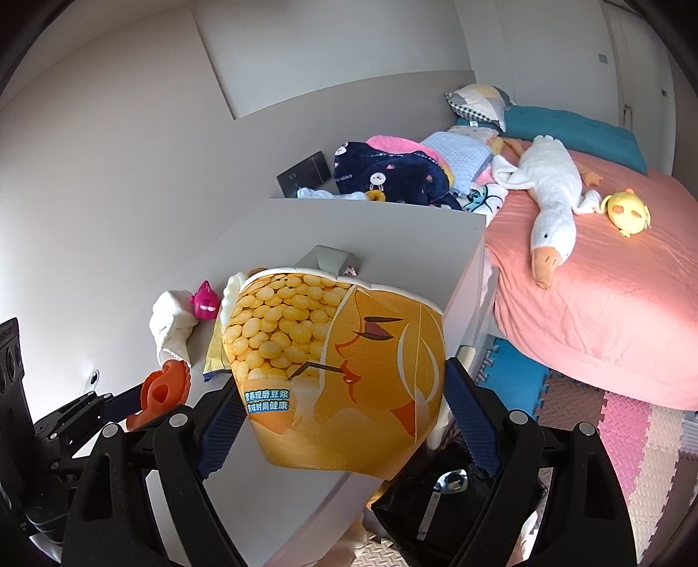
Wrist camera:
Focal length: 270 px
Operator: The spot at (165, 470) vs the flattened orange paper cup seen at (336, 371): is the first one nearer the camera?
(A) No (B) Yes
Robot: B
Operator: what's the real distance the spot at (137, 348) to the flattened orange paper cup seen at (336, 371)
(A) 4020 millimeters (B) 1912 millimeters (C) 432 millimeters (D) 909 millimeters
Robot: C
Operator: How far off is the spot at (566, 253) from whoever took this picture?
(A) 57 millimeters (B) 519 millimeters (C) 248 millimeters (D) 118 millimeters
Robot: B
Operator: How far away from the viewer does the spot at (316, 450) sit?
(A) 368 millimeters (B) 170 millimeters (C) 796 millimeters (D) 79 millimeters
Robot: D
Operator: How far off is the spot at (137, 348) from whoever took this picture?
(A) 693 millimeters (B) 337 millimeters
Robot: B
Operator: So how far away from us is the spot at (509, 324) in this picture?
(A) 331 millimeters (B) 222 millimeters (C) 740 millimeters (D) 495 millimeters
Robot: C
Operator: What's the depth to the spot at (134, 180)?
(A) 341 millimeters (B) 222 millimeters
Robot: A
